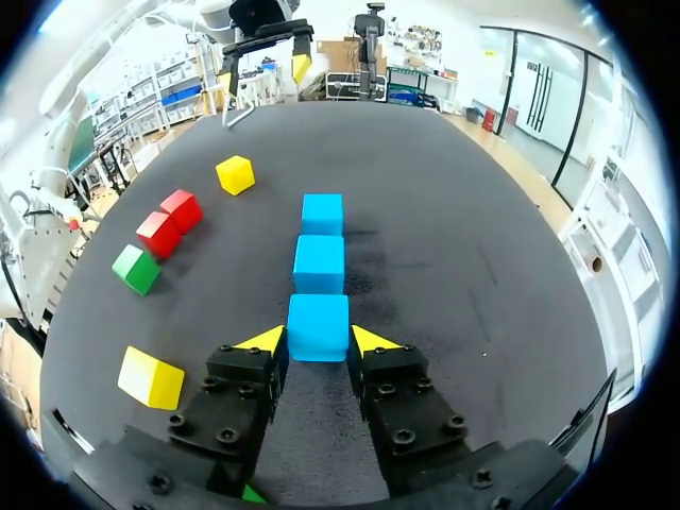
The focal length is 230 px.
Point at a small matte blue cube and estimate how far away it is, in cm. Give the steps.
Location: (317, 318)
Opposite edges: (287, 328), (349, 328)
Size in pixels = 349 - 287 = 62 px
True size ≈ 3.0 cm
Depth = focal length · true size / size in pixels = 230 · 3.0 / 62 = 11.1 cm
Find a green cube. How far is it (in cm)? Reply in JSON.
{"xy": [135, 266], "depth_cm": 13.4}
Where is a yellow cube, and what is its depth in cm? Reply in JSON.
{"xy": [235, 172], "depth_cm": 21.7}
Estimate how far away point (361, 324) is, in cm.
13.6
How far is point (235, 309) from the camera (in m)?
0.143
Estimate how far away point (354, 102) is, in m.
0.494
